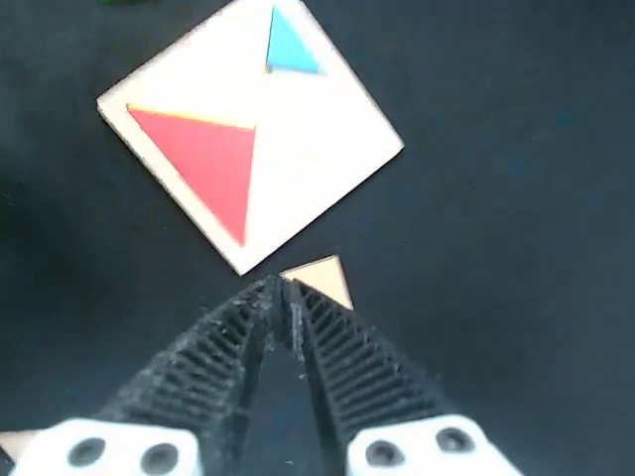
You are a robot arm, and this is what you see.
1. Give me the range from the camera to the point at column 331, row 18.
I'd estimate 260mm.
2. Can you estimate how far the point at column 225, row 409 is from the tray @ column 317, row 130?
Roughly 200mm.
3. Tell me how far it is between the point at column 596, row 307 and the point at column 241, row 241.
Around 246mm.
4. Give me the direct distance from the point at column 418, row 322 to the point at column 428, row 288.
approx 23mm
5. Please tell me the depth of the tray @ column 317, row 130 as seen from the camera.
261mm, roughly.
